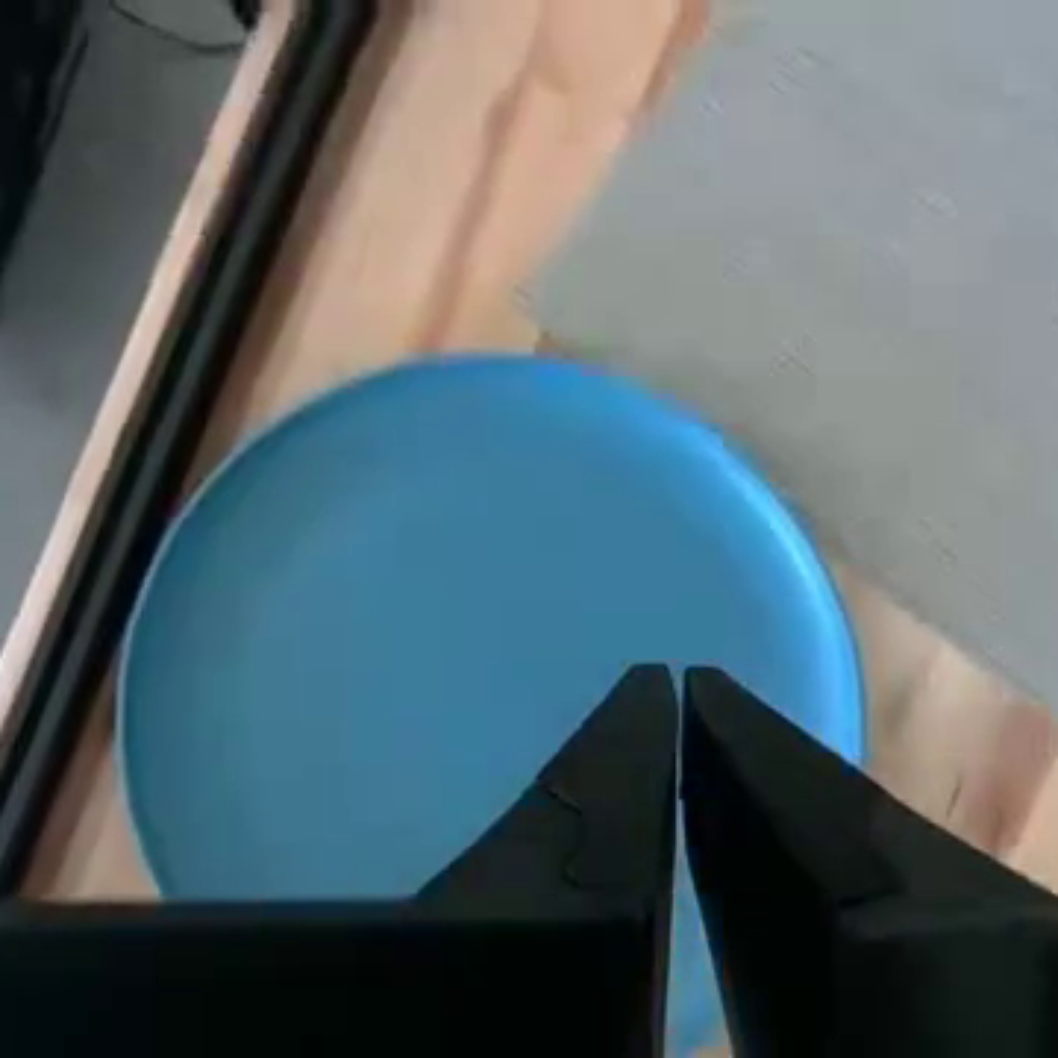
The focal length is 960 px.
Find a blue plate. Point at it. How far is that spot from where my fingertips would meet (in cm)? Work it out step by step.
Where the fingertips would meet: pixel (678, 705), depth ≈ 11.0 cm
Blue plate: pixel (486, 533), depth ≈ 34.6 cm
Ahead = object depth - fingertip depth = 34.6 - 11.0 = 23.6 cm
Right of the fingertips ≈ -4.8 cm
Down from the fingertips ≈ -2.1 cm
Total distance = sqrt(ahead^2 + right^2 + down^2) = sqrt(23.6^2 + (-4.8)^2 + (-2.1)^2) = 24.2 cm
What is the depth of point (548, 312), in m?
0.347
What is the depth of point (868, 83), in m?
0.337
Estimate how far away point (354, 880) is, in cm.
34.9
